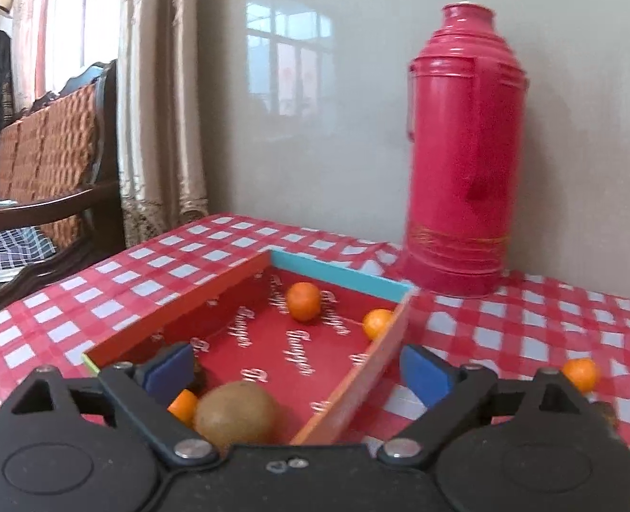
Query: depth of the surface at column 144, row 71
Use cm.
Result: 58.0
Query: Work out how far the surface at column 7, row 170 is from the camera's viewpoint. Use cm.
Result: 122.8
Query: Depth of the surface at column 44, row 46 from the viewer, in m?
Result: 1.214
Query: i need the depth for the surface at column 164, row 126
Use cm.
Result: 65.6
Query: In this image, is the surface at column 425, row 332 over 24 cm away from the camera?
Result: yes
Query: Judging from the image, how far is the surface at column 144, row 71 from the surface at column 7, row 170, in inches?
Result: 53.2
